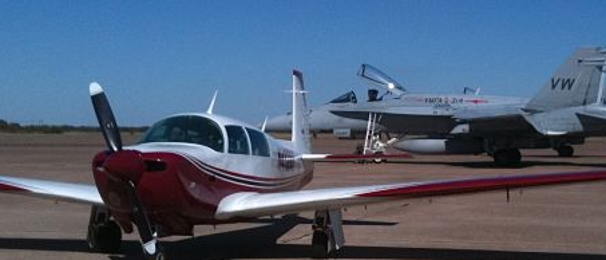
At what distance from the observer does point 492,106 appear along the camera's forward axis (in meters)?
32.2

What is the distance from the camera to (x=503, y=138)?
31.3 meters

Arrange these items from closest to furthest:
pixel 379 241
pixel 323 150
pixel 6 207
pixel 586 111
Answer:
pixel 379 241 → pixel 6 207 → pixel 586 111 → pixel 323 150

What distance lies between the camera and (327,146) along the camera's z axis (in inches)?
2058

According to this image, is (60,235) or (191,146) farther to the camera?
(60,235)

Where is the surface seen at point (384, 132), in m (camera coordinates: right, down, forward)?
(3.53, 0.09, 35.44)

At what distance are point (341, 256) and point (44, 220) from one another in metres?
5.77

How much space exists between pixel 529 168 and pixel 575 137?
236 cm

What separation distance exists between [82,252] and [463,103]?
2566 centimetres

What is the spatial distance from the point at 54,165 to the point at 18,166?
1583 mm

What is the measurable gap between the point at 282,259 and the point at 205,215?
1135 millimetres

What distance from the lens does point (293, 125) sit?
1273cm

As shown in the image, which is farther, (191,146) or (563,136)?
(563,136)

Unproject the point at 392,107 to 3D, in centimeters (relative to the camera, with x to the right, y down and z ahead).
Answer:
(369, -91, 3374)

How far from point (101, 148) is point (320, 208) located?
45.9 m

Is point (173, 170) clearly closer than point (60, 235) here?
Yes

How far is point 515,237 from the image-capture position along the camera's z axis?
36.6 feet

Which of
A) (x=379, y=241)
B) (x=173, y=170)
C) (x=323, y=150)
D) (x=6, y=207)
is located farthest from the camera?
(x=323, y=150)

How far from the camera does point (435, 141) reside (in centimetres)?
3323

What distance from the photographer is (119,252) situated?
9.71m

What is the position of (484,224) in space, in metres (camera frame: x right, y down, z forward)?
(2.82, 1.46, 12.73)

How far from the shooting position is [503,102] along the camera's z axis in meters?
34.2

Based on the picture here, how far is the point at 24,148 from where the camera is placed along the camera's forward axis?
4829 centimetres
